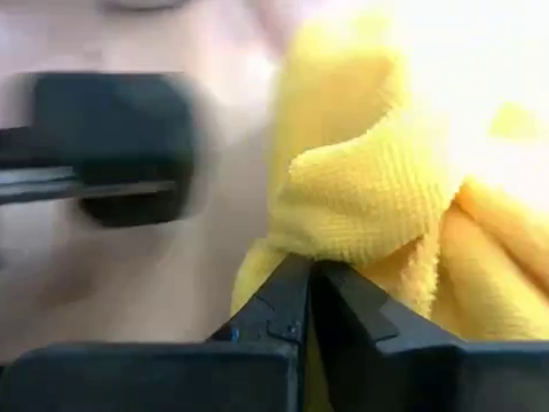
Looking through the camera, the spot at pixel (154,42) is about 191 mm away.
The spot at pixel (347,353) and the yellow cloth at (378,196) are 45 mm apart.
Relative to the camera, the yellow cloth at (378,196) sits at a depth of 101 mm.
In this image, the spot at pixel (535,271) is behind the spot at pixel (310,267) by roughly 26 mm.
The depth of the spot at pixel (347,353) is 71 mm.
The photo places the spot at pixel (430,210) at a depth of 104 mm.
